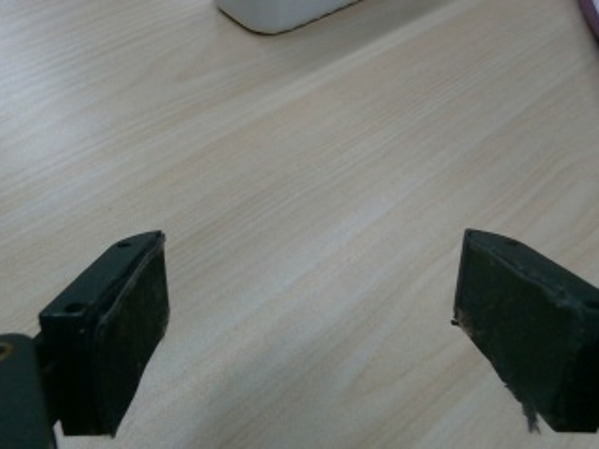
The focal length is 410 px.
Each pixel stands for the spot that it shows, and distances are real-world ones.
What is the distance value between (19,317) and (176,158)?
0.298ft

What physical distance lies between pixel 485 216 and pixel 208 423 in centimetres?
13.7

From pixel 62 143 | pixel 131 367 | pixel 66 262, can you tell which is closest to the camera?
pixel 131 367

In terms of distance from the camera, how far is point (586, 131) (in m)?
0.211

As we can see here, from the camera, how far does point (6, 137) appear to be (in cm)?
19.1

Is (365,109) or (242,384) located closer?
(242,384)

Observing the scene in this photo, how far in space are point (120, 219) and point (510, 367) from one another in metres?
0.148

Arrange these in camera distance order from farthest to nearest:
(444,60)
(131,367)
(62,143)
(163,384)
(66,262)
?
(444,60), (62,143), (66,262), (163,384), (131,367)

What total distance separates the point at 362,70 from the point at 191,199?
0.416 ft

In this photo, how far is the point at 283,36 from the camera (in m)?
0.249

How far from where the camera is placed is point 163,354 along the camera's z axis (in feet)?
0.448

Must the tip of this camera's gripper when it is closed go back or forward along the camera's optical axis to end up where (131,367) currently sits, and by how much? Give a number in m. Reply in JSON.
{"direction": "back", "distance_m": 0.038}

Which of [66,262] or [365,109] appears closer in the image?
[66,262]

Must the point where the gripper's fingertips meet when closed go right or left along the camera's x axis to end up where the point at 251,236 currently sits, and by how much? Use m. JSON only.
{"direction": "left", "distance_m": 0.024}

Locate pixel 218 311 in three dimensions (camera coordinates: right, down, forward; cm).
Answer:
(-3.0, 3.2, 14.6)

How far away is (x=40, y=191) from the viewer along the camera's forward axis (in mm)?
173

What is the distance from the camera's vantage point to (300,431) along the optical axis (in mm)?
126

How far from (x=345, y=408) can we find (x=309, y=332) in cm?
2.7

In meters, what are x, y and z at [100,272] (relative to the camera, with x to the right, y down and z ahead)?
(-0.038, 0.009, 0.076)

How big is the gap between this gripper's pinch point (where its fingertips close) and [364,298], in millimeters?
48

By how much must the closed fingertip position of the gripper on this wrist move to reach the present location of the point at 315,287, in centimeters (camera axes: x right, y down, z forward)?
(0.2, 1.6, 4.0)

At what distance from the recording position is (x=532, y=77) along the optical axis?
0.236 m

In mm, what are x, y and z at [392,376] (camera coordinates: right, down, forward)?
(31, 51, 137)

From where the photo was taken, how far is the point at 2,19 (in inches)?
9.82

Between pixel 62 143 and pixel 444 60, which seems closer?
pixel 62 143

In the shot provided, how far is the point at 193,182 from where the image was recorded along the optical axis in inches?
7.09

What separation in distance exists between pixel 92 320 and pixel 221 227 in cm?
10.4
